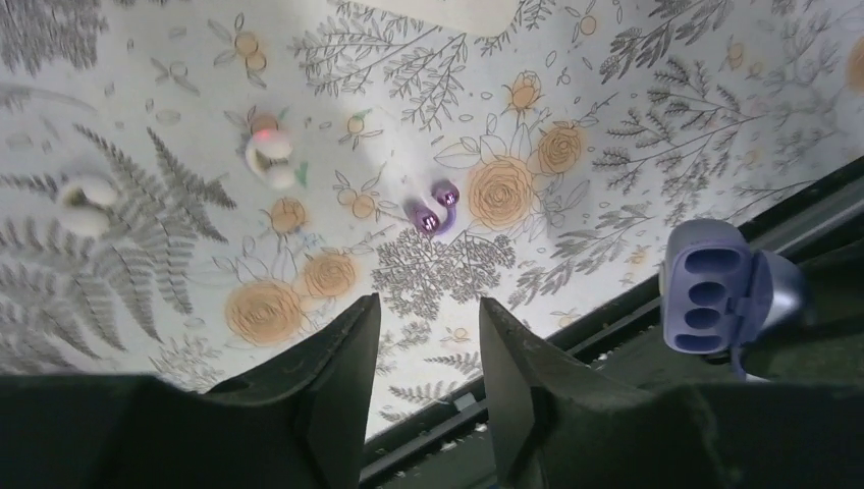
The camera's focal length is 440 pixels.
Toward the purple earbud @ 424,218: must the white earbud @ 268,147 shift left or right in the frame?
right
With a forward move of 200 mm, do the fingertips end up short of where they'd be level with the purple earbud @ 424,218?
nope
